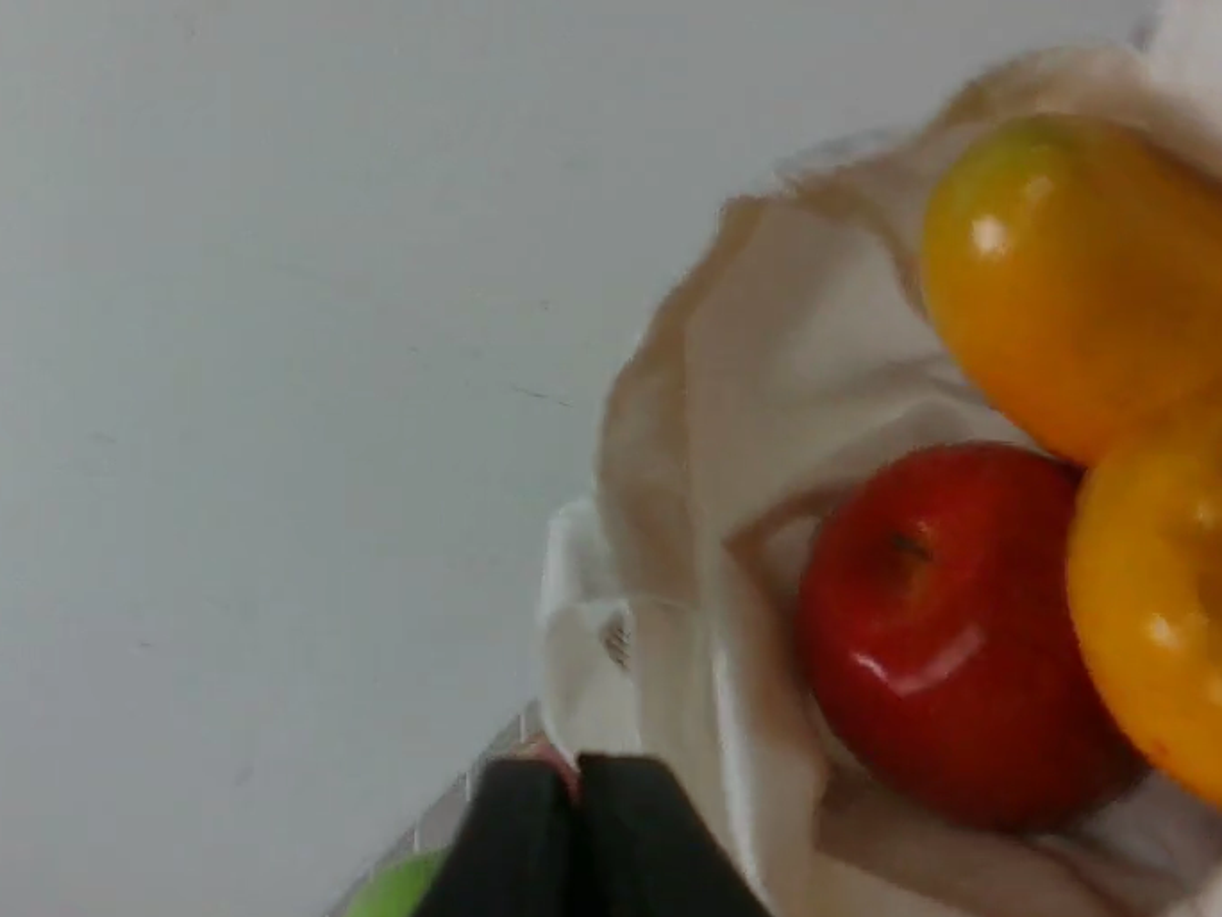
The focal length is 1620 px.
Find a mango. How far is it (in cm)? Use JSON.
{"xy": [1113, 277], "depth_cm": 27.8}
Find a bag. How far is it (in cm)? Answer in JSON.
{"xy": [738, 376], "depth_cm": 35.5}
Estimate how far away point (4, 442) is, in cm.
61.1
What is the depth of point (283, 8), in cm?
50.4
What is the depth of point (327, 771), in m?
0.717
